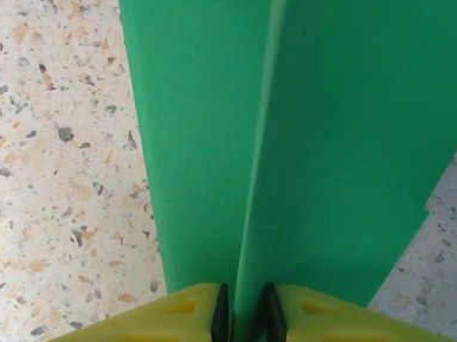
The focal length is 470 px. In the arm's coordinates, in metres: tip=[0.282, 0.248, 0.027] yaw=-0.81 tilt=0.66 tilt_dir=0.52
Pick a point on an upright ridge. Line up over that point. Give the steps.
Upright ridge: pixel (269, 84)
Going straight down, the gripper lands at: (245, 304)
Gap right in the picture: about 0.006 m
Gap up in the picture: about 0.048 m
Picture right, in the arm's axes = (cos(yaw), sin(yaw)) = (cos(-0.81), sin(-0.81)) = (0.689, -0.724)
Picture up, in the arm's axes = (-sin(yaw), cos(yaw)) = (0.724, 0.689)
Move = gap right * picture right + gap up * picture up = 0.006 * (0.689, -0.724) + 0.048 * (0.724, 0.689) = (0.039, 0.029) m
New position = tip + move = (0.282, 0.248) + (0.039, 0.029) = (0.321, 0.277) m
Length of the move = sqrt(0.039^2 + 0.029^2) = 0.049 m
Already lined up (within 0.02 m)? 0.049 >= 0.02, so no
